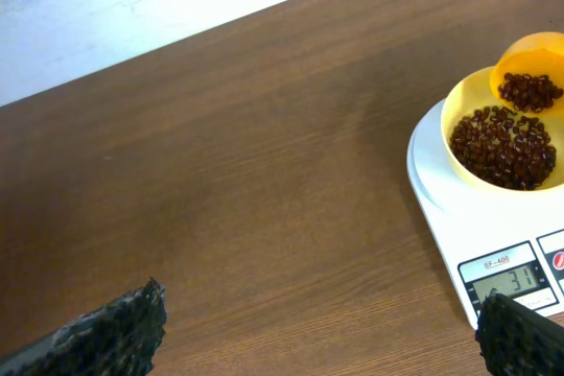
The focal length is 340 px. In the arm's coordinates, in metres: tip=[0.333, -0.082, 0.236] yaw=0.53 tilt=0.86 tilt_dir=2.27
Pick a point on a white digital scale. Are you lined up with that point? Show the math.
White digital scale: at (546, 249)
Spot straight below the gripper: (374, 323)
Gap right in the picture: about 0.154 m
Gap up in the picture: about 0.061 m
Picture right, in the arm's axes = (cos(yaw), sin(yaw)) = (cos(0.53), sin(0.53)) = (0.863, 0.506)
Picture up, in the arm's axes = (-sin(yaw), cos(yaw)) = (-0.506, 0.863)
Move = gap right * picture right + gap up * picture up = 0.154 * (0.863, 0.506) + 0.061 * (-0.506, 0.863) = (0.102, 0.131) m
Goal = tip + move = (0.333, -0.082) + (0.102, 0.131) = (0.435, 0.049) m
Distance to move = sqrt(0.102^2 + 0.131^2) = 0.166 m
Lined up (within 0.02 m)? 0.166 >= 0.02, so no
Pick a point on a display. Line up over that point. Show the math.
Display: at (516, 281)
Spot straight below the gripper: (374, 323)
Gap right in the picture: about 0.124 m
Gap up in the picture: about 0.034 m
Picture right, in the arm's axes = (cos(yaw), sin(yaw)) = (cos(0.53), sin(0.53)) = (0.863, 0.506)
Picture up, in the arm's axes = (-sin(yaw), cos(yaw)) = (-0.506, 0.863)
Move = gap right * picture right + gap up * picture up = 0.124 * (0.863, 0.506) + 0.034 * (-0.506, 0.863) = (0.090, 0.092) m
Goal = tip + move = (0.333, -0.082) + (0.090, 0.092) = (0.423, 0.010) m
Distance to move = sqrt(0.090^2 + 0.092^2) = 0.129 m
Lined up already (within 0.02 m)? 0.129 >= 0.02, so no
